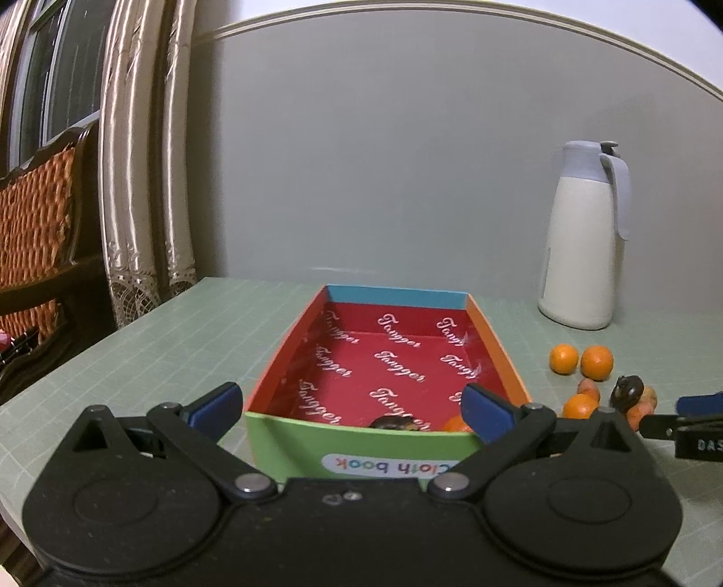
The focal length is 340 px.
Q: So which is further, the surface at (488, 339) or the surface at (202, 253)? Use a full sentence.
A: Between the surface at (488, 339) and the surface at (202, 253), the object deeper in the scene is the surface at (202, 253).
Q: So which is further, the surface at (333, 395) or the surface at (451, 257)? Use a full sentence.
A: Between the surface at (333, 395) and the surface at (451, 257), the object deeper in the scene is the surface at (451, 257).
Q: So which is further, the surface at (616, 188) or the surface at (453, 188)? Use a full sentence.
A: Between the surface at (616, 188) and the surface at (453, 188), the object deeper in the scene is the surface at (453, 188).
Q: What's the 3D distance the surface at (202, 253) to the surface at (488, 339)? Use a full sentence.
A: From the surface at (202, 253) to the surface at (488, 339) it is 610mm.
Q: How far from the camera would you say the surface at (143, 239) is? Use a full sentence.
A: The surface at (143, 239) sits 525mm from the camera.
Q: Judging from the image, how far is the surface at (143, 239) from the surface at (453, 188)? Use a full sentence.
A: The surface at (143, 239) and the surface at (453, 188) are 565mm apart.
